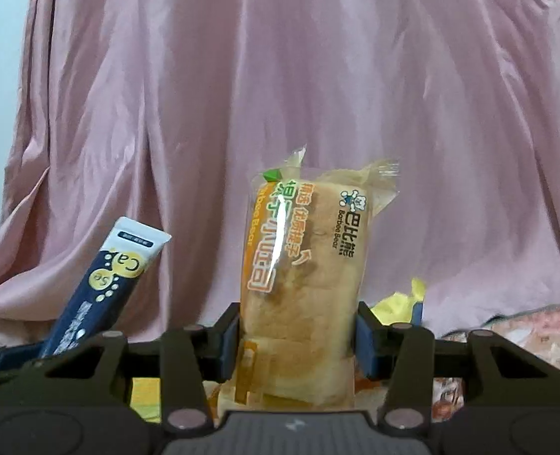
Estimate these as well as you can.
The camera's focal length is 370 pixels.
> What's the distance between the spot at (344, 228) and the wrapped bread bun seen at (307, 275)? Reply in plain English.
I get 0.8 inches.
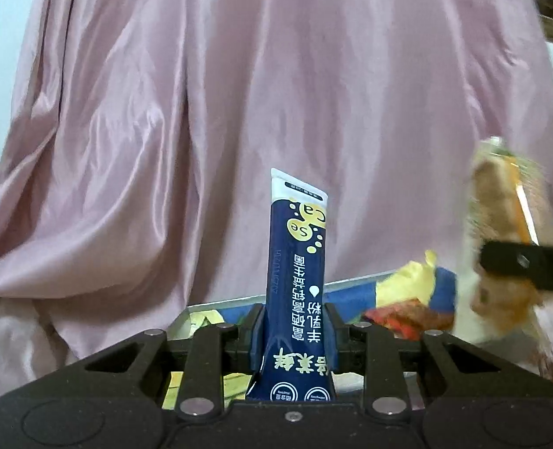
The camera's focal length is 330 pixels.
> What's the distance between the white box seen at (220, 306) and the spot at (174, 279)? Reply in plain English.
I get 3.0 inches.
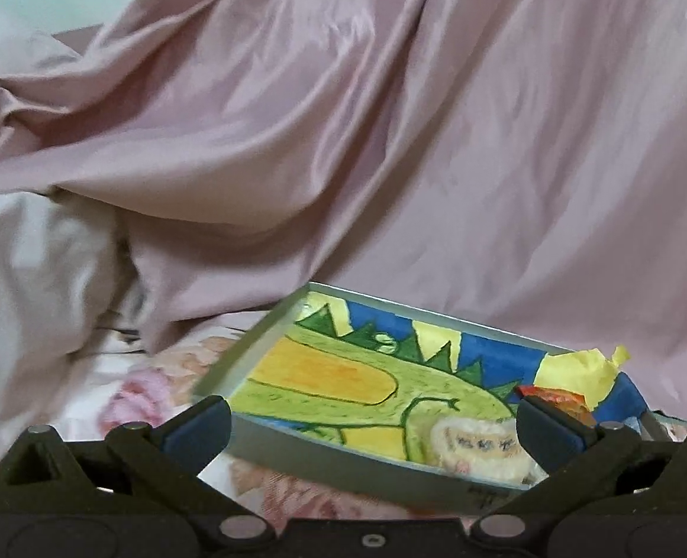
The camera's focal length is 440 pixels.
> What's the distance between the round rice cracker seen at (472, 444) and the spot at (260, 167)? Reply in plain English.
I get 10.7 inches.
